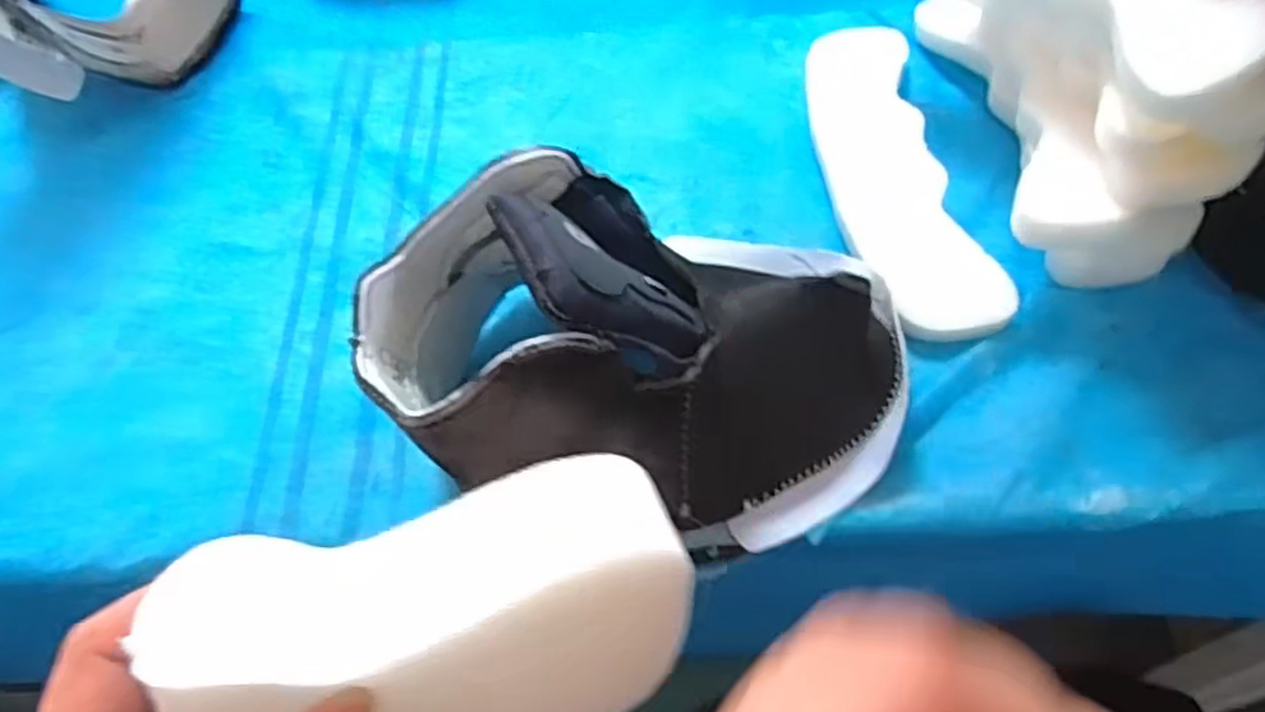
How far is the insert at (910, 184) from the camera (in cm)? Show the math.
Endpoints: (828, 33), (964, 341)
Actual size ≈ 21.6 cm
Size in pixels = √((964 − 828)² + (341 − 33)²) = 337 px
Focal length ≈ 820 px
Distance = focal length × actual size / size in pixels = 820 × 21.6 / 337 = 52.6 cm
